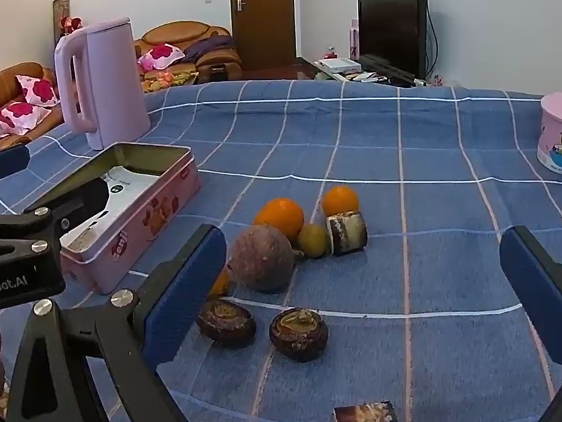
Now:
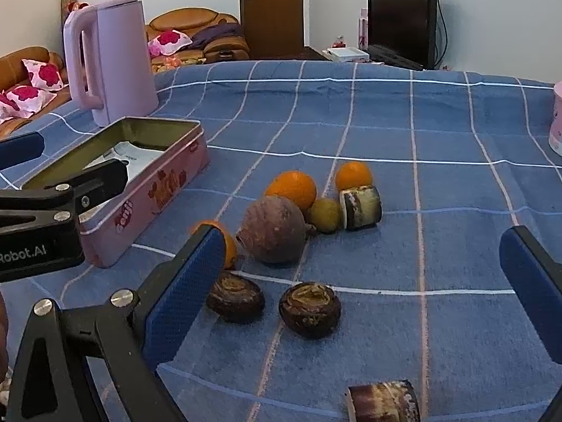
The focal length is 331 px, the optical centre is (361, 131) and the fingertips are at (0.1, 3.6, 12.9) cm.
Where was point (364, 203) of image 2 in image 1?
[350, 229]
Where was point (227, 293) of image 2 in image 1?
[220, 320]
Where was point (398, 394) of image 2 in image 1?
[380, 415]
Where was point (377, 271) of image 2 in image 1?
[363, 295]
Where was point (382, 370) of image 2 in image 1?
[367, 391]
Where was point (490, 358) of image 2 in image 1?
[471, 378]
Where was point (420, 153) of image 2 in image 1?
[407, 173]
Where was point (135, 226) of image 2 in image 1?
[131, 254]
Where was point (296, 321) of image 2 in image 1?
[285, 346]
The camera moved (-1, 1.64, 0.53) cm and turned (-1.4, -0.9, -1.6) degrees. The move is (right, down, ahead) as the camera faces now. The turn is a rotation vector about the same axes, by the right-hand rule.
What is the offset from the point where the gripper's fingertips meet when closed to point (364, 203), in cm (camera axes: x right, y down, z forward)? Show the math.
Match in image 1: (350, 229)
Lens distortion: too large to triangulate
Depth ≈ 25.9 cm
Right of the camera = (x - centre x) * depth / focal length = (364 - 361) * 25.9 / 331 = 0.2 cm
Down from the camera = (y - centre y) * depth / focal length = (203 - 131) * 25.9 / 331 = 5.6 cm
Offset = (right, down, depth) - fingertips = (0.2, 5.6, 25.9) - (0.1, 3.6, 12.9) = (0.1, 2.0, 13.0) cm
Would closing now pinch that exact spot? no
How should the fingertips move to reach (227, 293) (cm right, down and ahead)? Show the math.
Match in image 1: (220, 320)
Lens distortion: too large to triangulate
Depth ≈ 17.4 cm
Right of the camera ≈ -8.2 cm
Down from the camera ≈ 9.9 cm
Offset = (right, down, depth) - fingertips = (-8.2, 9.9, 17.4) - (0.1, 3.6, 12.9) = (-8.3, 6.3, 4.5) cm
Would closing now pinch that exact spot? no
